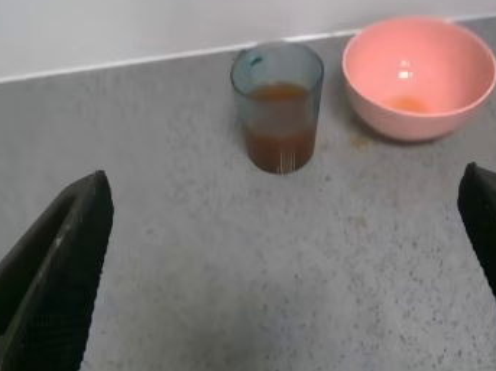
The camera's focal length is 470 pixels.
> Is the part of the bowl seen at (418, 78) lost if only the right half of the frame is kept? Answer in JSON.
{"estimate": "no"}
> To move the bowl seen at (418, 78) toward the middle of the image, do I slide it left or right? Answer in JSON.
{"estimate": "left"}
